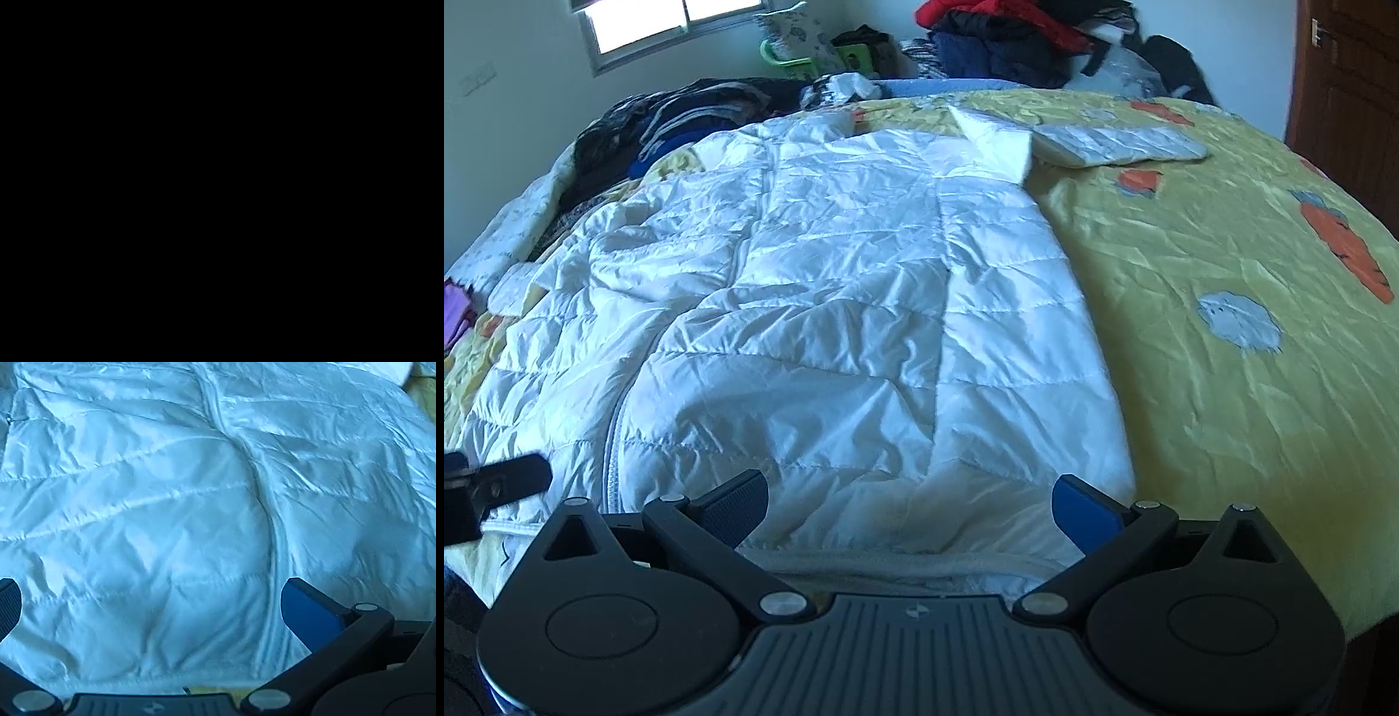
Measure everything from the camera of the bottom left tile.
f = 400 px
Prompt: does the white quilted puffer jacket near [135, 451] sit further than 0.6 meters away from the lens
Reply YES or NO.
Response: NO

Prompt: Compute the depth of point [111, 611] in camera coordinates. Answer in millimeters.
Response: 181

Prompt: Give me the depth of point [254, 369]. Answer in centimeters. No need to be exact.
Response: 43

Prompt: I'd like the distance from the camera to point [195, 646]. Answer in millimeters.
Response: 183

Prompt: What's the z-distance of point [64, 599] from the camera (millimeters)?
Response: 180

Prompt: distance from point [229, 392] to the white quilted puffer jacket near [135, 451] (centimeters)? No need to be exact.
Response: 15

